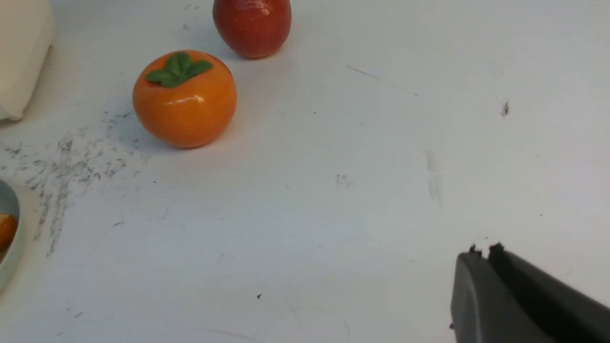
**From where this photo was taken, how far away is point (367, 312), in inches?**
9.5 inches.

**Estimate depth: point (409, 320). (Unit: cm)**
23.5 centimeters.

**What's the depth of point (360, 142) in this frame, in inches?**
13.8 inches.

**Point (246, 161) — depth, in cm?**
34.8 centimeters.

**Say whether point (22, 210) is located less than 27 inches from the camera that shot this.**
Yes.

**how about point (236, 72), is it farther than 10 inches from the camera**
Yes.

